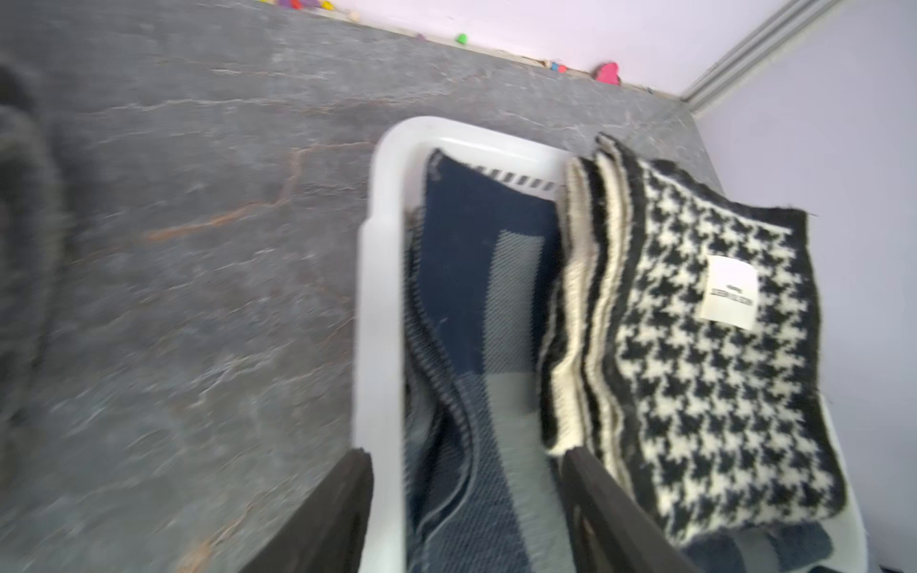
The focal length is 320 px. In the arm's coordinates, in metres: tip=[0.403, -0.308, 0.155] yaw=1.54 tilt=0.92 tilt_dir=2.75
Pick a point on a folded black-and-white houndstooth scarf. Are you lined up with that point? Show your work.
Folded black-and-white houndstooth scarf: at (695, 376)
Spot straight below the gripper: (372, 436)
Gap right in the image: about 0.180 m
Gap up in the image: about 0.034 m
Image right, in the arm's axes = (cos(yaw), sin(yaw)) = (cos(1.54), sin(1.54)) = (0.031, 1.000)
Image up, in the arm's axes = (-sin(yaw), cos(yaw)) = (-1.000, 0.031)
Move = gap right * image right + gap up * image up = 0.180 * (0.031, 1.000) + 0.034 * (-1.000, 0.031) = (-0.028, 0.181) m
Target = tip + move = (0.403, -0.308) + (-0.028, 0.181) = (0.375, -0.127) m
Distance to move = sqrt((-0.028)^2 + 0.181^2) = 0.183 m
Lined up (within 0.02 m)? 0.183 >= 0.02, so no
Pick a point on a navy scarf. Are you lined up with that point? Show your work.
Navy scarf: at (475, 257)
Spot straight below the gripper: (372, 436)
Gap right in the image: about 0.033 m
Gap up in the image: about 0.092 m
Image right, in the arm's axes = (cos(yaw), sin(yaw)) = (cos(1.54), sin(1.54)) = (0.031, 1.000)
Image up, in the arm's axes = (-sin(yaw), cos(yaw)) = (-1.000, 0.031)
Move = gap right * image right + gap up * image up = 0.033 * (0.031, 1.000) + 0.092 * (-1.000, 0.031) = (-0.091, 0.036) m
Target = tip + move = (0.403, -0.308) + (-0.091, 0.036) = (0.312, -0.272) m
Distance to move = sqrt((-0.091)^2 + 0.036^2) = 0.098 m
Lined up (within 0.02 m)? 0.098 >= 0.02, so no
